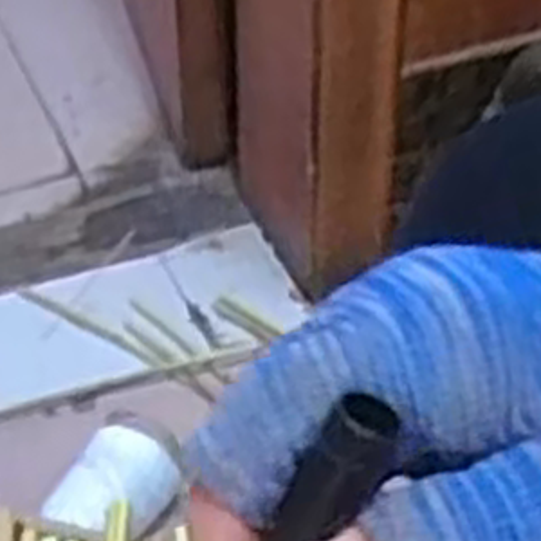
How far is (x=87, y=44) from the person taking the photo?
1406 mm

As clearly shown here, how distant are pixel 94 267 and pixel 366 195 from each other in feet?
0.787

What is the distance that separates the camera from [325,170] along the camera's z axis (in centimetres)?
107.1

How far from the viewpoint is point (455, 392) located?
266 mm

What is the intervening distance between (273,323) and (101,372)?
14.2cm

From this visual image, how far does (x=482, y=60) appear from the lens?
105.8cm

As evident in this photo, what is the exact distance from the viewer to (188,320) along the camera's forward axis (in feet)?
3.736

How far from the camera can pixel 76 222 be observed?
48.25 inches

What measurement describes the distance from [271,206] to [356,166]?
0.354ft

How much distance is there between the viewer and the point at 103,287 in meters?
1.160

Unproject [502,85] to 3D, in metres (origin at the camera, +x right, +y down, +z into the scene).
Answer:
(0.165, -0.131, 1.042)

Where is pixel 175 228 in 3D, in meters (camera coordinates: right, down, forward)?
(-0.081, -0.036, 1.217)

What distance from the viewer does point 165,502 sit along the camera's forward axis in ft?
3.157

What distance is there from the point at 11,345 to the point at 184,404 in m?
0.154

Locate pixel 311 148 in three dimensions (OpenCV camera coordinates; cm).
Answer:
(3.0, -9.0, 107.1)

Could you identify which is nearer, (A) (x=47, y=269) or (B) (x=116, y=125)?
(A) (x=47, y=269)

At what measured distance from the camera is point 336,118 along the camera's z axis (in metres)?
1.053

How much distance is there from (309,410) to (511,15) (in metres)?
0.833

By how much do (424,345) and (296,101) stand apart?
861 millimetres
